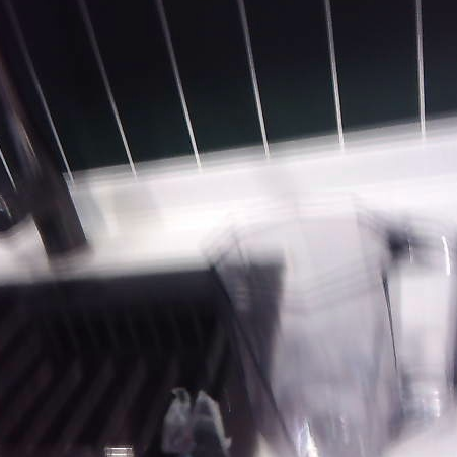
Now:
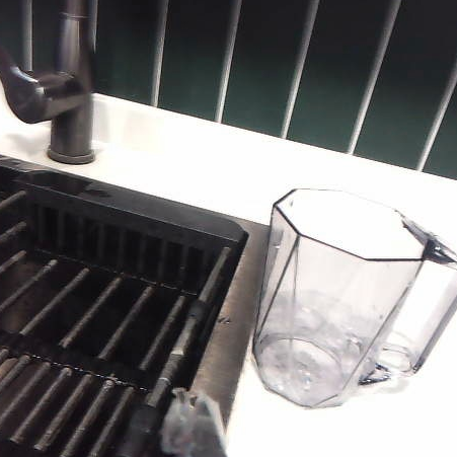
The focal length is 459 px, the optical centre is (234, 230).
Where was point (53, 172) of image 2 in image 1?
[51, 286]
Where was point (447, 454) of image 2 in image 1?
out of view
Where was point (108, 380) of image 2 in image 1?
out of view
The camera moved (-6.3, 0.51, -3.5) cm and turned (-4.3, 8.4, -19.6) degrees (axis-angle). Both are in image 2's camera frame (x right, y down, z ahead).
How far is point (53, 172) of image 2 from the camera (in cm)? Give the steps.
In image 1: (51, 286)
Lens distortion: small
With the camera's turn undone = (51, 286) rotated by (4.3, -8.4, 19.6) degrees = (-34, 174)
Shift in x = -34 - 53 = -87 px
Pixels from centre = -34 - 234 = -268 px
Depth = (focal length * move right - pixels from centre * move ahead) / shift = (459 * (-6.3) - (-268) * (-3.5)) / (-87) = (-2891.7 - 938) / (-87) = -3829.7 / (-87) = 44.0 cm
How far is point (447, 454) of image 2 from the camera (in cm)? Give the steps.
In image 1: out of view, so can't triangulate
Depth by eye: about 24.1 cm
